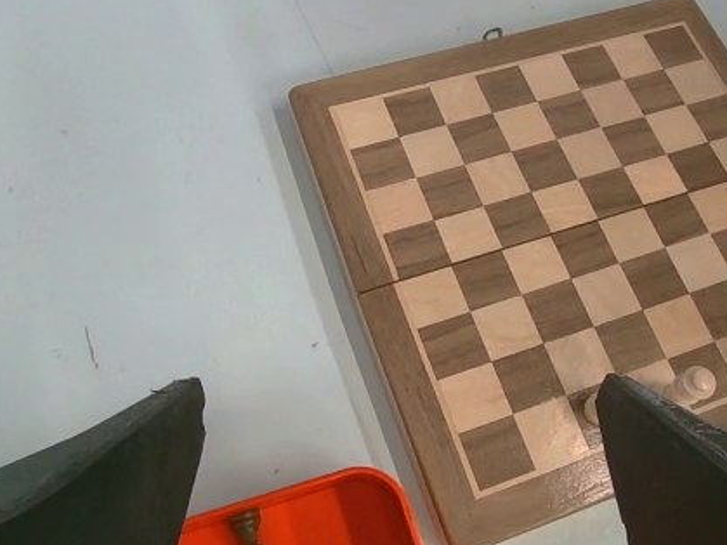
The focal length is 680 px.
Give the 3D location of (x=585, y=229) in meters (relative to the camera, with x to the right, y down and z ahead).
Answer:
(0.128, -0.024, 0.383)

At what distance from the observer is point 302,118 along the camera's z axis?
412 mm

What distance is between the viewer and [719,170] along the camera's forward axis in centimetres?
40.0

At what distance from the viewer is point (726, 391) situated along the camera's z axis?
1.134 ft

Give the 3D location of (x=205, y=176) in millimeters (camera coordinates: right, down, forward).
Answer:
(-95, -58, 422)

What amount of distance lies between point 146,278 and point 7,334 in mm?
78

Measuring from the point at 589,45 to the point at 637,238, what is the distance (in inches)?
5.55

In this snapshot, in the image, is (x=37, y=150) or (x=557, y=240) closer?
(x=557, y=240)

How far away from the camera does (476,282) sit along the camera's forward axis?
1.211ft

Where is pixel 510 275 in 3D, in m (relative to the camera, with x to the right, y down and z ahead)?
(0.082, 0.002, 0.371)

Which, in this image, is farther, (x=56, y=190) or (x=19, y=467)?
(x=56, y=190)

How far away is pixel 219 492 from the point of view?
348 mm

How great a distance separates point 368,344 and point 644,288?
15.7cm

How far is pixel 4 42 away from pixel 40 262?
164 mm

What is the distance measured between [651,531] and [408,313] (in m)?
0.249

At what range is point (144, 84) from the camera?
1.472 feet

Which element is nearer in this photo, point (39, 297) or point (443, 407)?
point (443, 407)

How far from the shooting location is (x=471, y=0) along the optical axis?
48.4cm

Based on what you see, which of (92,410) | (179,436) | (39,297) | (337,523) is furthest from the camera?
(39,297)

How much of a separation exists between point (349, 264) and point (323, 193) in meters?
0.047

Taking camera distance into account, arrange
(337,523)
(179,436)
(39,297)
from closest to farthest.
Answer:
(179,436)
(337,523)
(39,297)

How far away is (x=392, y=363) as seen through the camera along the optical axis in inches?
13.79

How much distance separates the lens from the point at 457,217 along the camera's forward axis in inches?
15.18
